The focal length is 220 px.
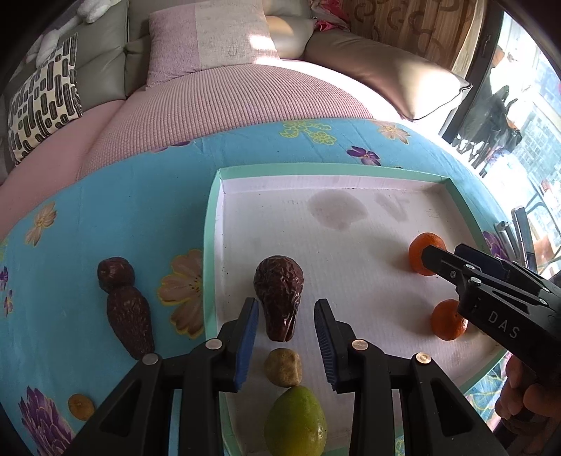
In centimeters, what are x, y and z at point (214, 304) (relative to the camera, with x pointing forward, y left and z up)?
(12.8, 4.4, -3.6)

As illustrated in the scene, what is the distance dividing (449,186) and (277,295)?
270mm

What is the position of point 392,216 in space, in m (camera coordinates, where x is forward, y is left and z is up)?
(0.206, -0.115, 0.033)

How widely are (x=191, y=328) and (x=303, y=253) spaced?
0.107 metres

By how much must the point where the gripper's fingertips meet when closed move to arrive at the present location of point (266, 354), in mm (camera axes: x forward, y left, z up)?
(4, 12, -39)

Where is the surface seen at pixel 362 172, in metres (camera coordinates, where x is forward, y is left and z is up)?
(0.201, -0.080, 0.077)

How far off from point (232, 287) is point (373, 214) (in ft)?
0.497

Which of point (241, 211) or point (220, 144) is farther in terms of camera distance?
point (220, 144)

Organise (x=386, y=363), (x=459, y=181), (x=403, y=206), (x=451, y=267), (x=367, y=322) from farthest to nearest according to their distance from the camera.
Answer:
(x=459, y=181), (x=403, y=206), (x=367, y=322), (x=451, y=267), (x=386, y=363)

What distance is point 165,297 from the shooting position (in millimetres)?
150

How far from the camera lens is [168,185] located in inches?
8.05

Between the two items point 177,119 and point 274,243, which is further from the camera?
point 177,119

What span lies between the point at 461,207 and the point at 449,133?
919 millimetres

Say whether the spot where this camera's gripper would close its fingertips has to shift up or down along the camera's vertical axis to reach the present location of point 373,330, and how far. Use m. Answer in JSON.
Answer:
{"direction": "down", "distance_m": 0.030}

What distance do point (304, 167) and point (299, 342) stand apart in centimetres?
15.0

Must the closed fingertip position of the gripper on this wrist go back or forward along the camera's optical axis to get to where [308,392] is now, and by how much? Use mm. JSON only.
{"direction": "back", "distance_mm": 24}

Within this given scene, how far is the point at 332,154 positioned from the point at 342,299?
183 mm

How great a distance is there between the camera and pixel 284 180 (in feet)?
0.651

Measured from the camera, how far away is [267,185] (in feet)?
0.655

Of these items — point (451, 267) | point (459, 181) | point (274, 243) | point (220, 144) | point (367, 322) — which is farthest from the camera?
point (459, 181)

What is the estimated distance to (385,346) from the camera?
0.465ft

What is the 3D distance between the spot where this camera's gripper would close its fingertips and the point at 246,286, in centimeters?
3.9

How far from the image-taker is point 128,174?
0.208m

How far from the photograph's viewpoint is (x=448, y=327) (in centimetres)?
12.8

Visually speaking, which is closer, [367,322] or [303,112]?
[367,322]

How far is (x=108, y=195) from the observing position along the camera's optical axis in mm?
191

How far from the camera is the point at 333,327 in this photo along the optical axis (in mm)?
88
